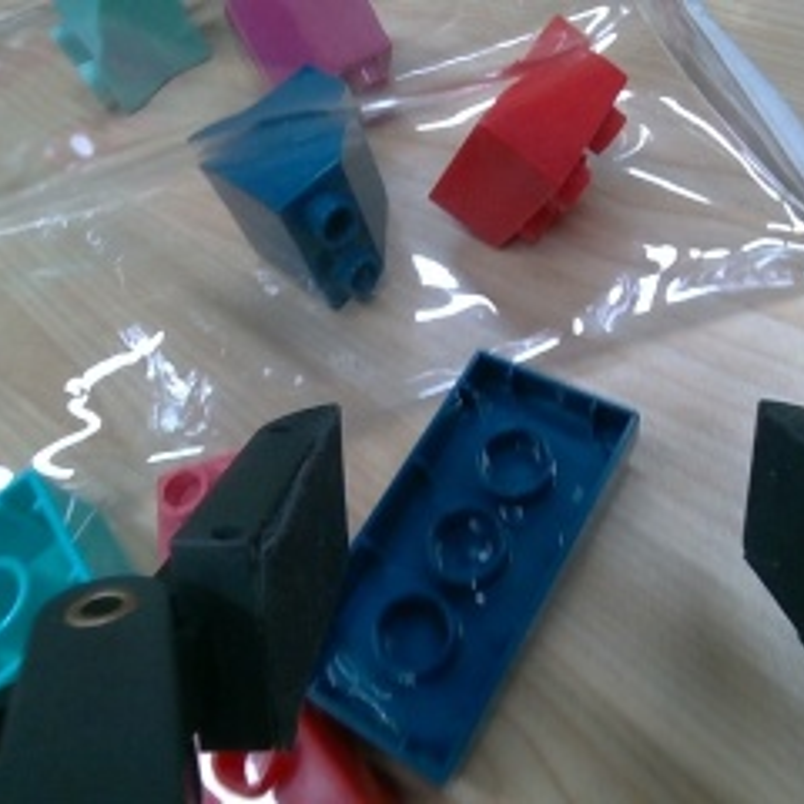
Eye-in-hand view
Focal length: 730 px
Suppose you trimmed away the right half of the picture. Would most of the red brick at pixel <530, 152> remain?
no
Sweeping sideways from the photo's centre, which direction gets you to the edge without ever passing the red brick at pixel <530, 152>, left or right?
left
